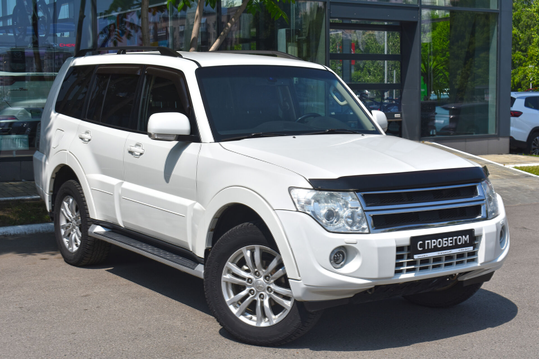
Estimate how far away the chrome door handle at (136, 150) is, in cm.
620.3
